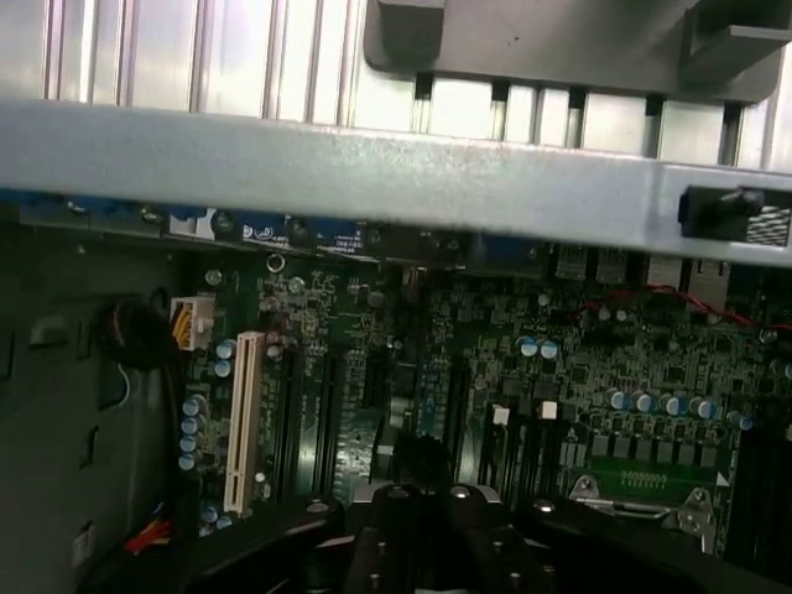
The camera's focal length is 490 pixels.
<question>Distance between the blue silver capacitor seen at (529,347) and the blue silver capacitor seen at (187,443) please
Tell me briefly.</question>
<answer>Just about 6.7 inches.</answer>
